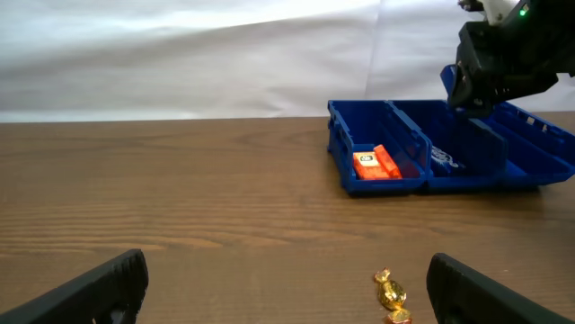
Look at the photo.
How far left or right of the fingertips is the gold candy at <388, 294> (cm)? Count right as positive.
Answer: +8.9
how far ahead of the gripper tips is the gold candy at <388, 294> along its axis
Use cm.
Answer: 11.4
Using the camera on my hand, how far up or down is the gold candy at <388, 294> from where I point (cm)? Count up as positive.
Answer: -14.6
